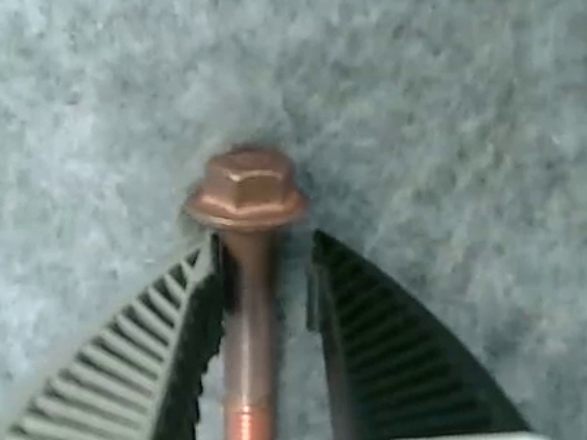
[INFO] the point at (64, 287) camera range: 0.125 m.
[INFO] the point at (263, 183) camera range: 0.108 m.
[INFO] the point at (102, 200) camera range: 0.120 m.
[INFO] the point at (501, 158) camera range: 0.122 m.
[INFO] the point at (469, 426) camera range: 0.084 m.
